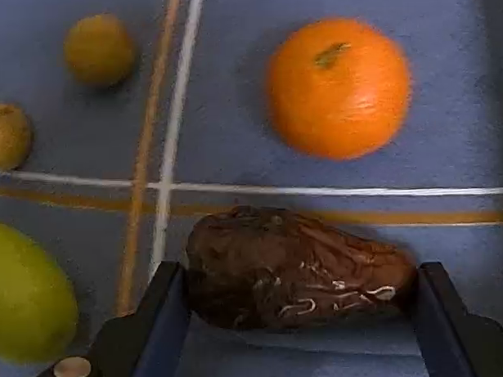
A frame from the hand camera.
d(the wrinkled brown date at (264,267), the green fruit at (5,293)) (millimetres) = 74
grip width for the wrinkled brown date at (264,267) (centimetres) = 2.7
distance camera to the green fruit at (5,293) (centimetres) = 11.7
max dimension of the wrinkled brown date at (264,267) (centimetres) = 5.2
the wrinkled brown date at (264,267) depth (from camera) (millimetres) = 107
